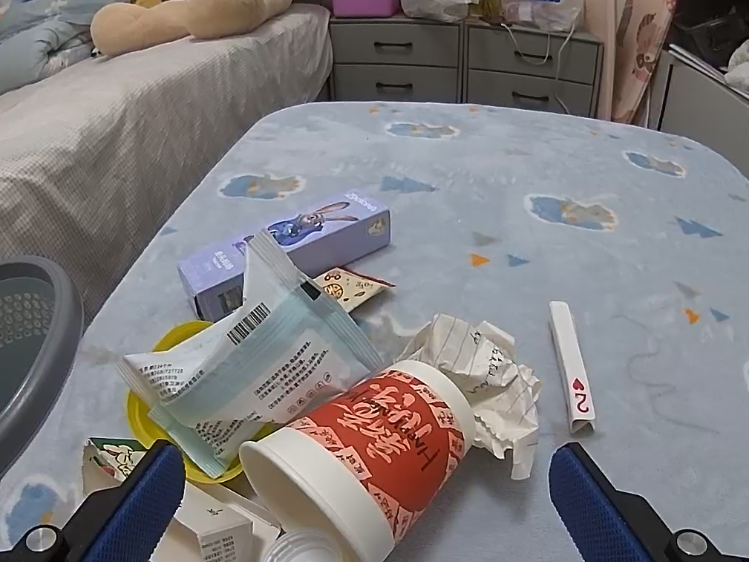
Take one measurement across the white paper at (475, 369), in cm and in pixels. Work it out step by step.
True size ≈ 7.0 cm
Opposite edges: (432, 319), (537, 442)
Size in pixels = √((537 − 432)² + (442 − 319)²) = 162 px
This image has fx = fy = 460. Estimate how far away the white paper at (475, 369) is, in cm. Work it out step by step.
Depth = focal length × true size ÷ size in pixels = 460 × 7.0 ÷ 162 = 19.9 cm
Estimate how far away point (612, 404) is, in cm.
23.1
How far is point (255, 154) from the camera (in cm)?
48.8
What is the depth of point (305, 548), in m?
0.156
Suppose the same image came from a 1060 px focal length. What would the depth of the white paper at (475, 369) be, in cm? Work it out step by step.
Depth = focal length × true size ÷ size in pixels = 1060 × 7.0 ÷ 162 = 45.8 cm
